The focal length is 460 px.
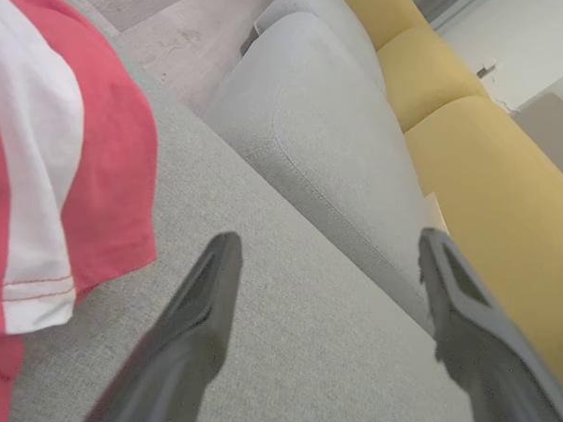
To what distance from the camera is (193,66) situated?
1.406m

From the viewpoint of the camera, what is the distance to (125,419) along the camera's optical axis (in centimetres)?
6.5

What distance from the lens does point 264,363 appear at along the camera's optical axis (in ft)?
0.969

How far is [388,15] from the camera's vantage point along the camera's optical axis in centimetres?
266.2

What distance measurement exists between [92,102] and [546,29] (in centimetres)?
253.7

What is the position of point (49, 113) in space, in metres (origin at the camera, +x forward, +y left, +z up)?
(0.163, 0.078, 0.033)

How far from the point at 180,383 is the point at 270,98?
2.424 ft

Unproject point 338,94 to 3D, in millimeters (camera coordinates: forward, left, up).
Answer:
(1004, -127, 259)

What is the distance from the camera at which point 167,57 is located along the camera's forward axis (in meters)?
1.315

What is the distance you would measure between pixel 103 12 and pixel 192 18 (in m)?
0.503

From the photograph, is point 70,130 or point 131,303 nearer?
point 70,130

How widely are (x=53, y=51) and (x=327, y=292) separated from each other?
304mm

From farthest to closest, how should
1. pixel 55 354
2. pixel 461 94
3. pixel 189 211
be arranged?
pixel 461 94 > pixel 189 211 > pixel 55 354

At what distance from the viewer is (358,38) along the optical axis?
7.035 ft

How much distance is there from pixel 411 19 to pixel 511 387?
115.82 inches

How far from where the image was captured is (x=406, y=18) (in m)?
2.645

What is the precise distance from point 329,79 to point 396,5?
191.1 centimetres

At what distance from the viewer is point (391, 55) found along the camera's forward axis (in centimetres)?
241.9

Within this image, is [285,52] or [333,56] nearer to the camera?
[285,52]

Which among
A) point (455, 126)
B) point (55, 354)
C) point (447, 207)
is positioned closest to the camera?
point (55, 354)

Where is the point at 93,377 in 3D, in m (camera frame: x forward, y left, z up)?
(0.213, 0.083, -0.074)

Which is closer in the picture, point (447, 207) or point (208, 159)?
point (208, 159)

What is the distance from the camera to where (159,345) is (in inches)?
2.96
